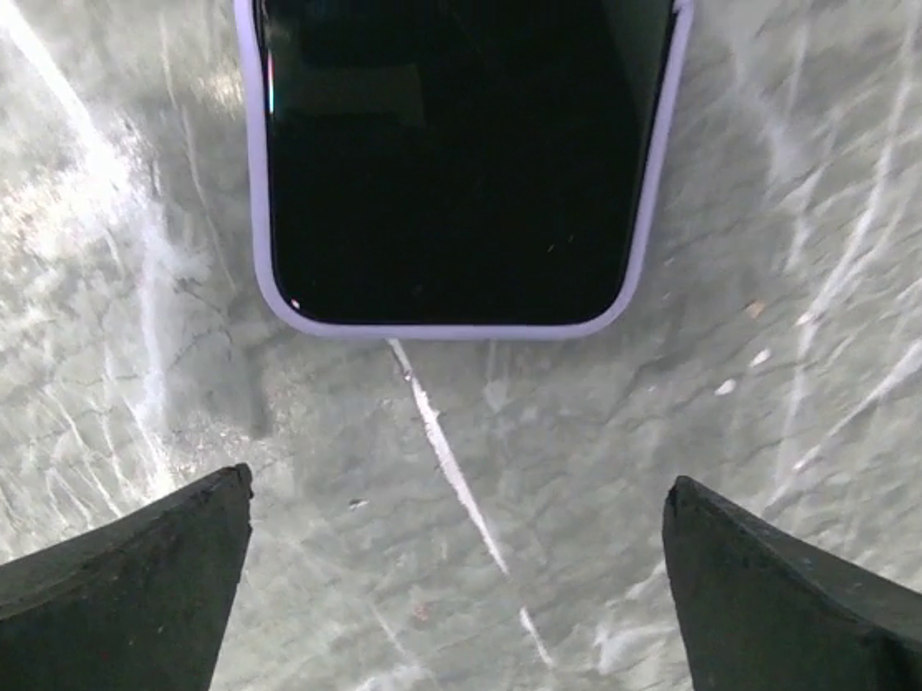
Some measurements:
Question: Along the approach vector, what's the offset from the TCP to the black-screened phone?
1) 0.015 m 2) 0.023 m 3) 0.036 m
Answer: 3

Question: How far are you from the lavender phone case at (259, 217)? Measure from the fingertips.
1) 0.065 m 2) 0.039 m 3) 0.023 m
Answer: 1

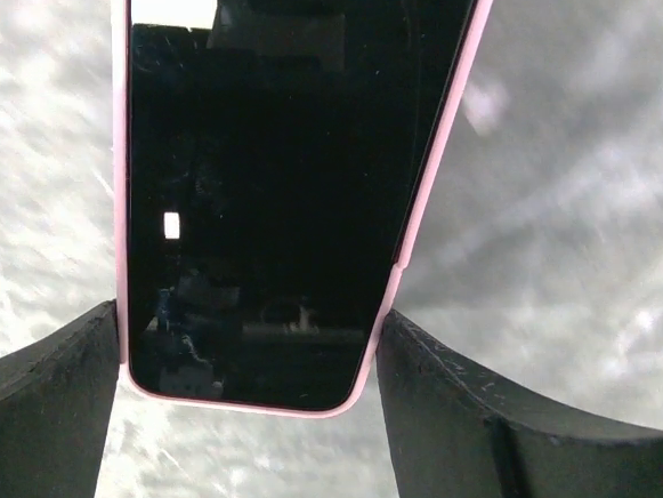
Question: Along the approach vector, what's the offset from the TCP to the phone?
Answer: 0.006 m

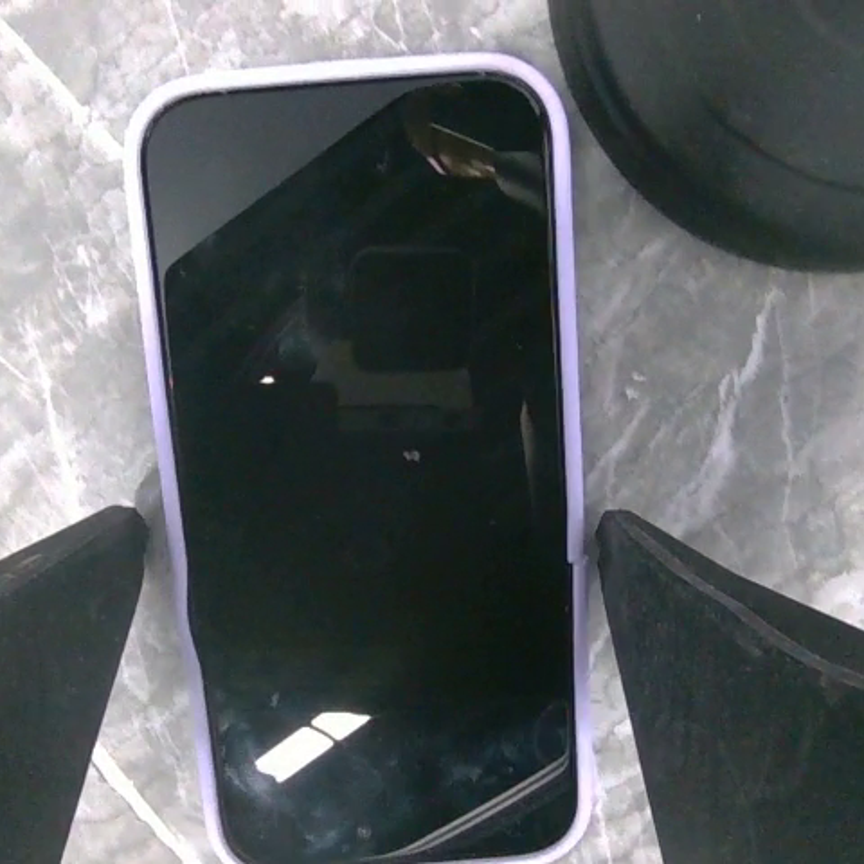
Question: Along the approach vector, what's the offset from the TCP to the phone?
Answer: 0.008 m

